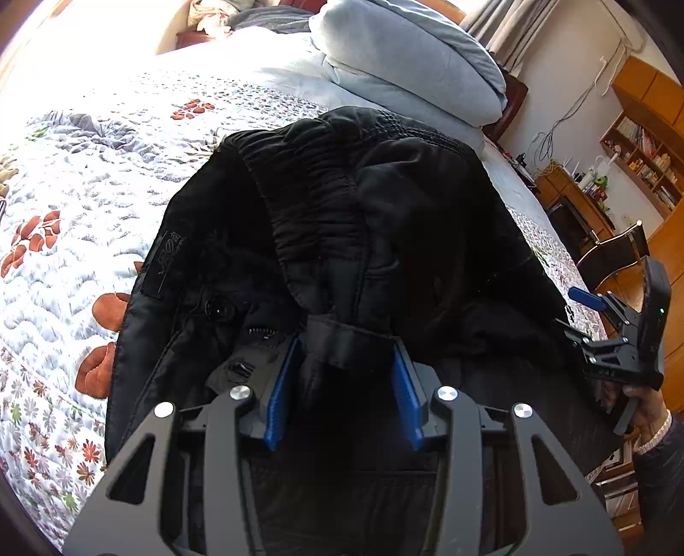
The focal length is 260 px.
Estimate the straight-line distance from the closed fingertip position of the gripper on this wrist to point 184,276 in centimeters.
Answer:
9.9

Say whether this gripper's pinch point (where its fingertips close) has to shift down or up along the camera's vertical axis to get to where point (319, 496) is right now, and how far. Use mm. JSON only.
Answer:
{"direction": "down", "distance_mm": 72}

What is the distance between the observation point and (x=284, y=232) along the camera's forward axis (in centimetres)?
12.0

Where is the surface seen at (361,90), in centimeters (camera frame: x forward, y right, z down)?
(68.5, 5.7, -61.5)

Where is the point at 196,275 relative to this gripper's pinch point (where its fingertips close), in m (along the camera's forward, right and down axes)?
(0.010, -0.088, -0.039)

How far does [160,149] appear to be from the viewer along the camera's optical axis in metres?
0.209

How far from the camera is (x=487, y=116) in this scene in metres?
0.691

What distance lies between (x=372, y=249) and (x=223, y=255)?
0.093 meters

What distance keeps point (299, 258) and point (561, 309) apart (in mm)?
253

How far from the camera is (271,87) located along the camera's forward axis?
45.8 cm

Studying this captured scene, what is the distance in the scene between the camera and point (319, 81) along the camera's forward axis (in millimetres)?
642

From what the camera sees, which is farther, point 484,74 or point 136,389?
point 484,74

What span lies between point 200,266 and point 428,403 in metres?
0.141

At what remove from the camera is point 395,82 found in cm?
64.6

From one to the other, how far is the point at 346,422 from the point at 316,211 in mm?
110

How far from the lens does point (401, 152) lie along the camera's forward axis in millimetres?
126

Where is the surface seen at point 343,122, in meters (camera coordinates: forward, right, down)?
(0.121, -0.001, -0.084)

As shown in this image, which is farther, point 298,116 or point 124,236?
point 298,116

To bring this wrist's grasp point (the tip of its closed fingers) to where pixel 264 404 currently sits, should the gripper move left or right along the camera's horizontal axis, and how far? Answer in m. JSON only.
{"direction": "left", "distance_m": 0.025}

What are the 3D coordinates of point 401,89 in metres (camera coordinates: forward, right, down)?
(0.666, 0.184, -0.613)

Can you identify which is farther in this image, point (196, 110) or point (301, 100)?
point (301, 100)

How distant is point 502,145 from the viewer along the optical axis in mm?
1632

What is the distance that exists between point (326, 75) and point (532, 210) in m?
0.899

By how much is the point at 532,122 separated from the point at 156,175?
2437mm

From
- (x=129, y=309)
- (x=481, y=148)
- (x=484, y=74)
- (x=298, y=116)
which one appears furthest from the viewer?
(x=481, y=148)

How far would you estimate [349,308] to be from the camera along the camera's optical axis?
4.37 inches

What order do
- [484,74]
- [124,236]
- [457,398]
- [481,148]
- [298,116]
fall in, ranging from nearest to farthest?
[457,398] → [124,236] → [298,116] → [484,74] → [481,148]
